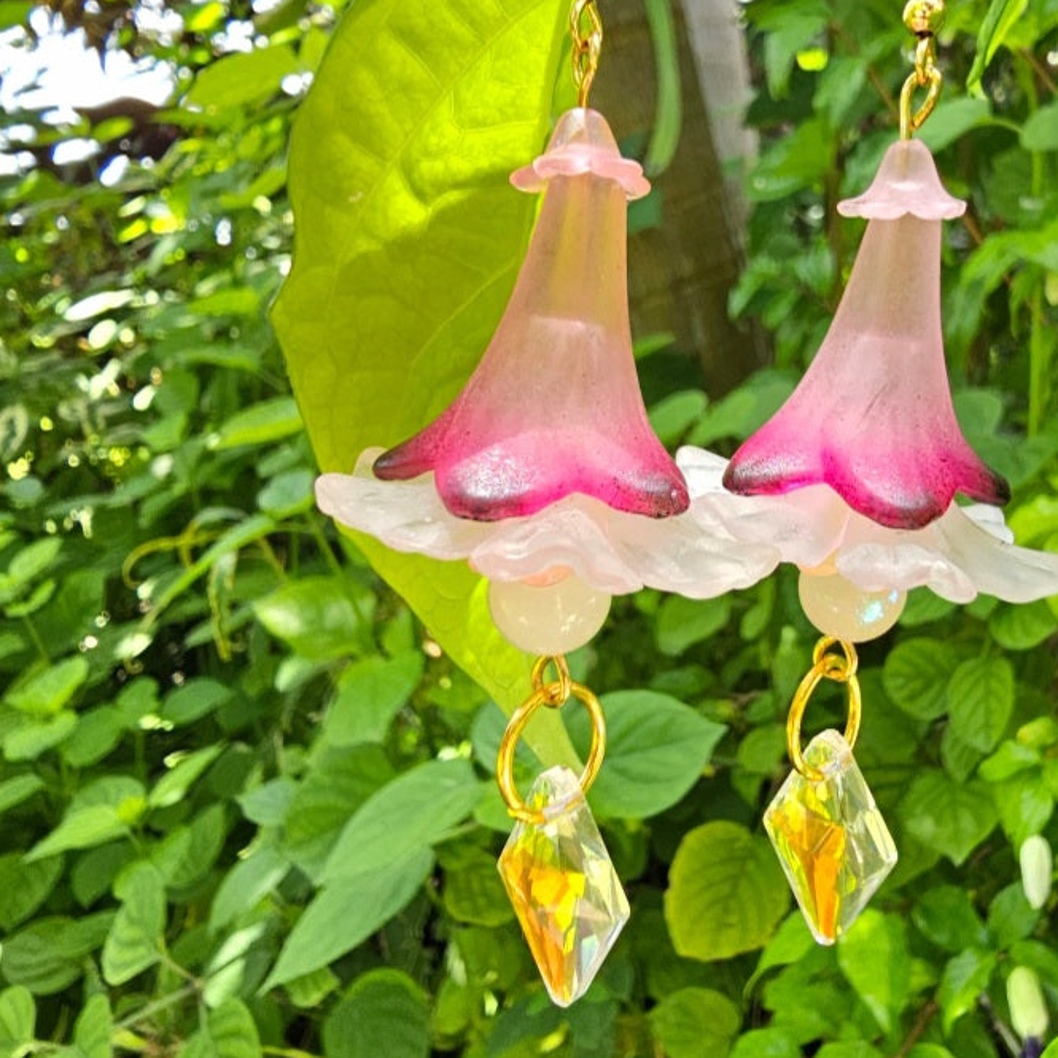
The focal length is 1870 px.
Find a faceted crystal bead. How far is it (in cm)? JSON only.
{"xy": [564, 886], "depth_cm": 15.8}
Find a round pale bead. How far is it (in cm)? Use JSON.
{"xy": [549, 613], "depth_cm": 15.3}
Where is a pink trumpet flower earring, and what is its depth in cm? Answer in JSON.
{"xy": [557, 479], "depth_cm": 14.2}
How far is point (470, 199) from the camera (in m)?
0.172
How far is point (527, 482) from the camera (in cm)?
14.1
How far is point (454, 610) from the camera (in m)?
0.182
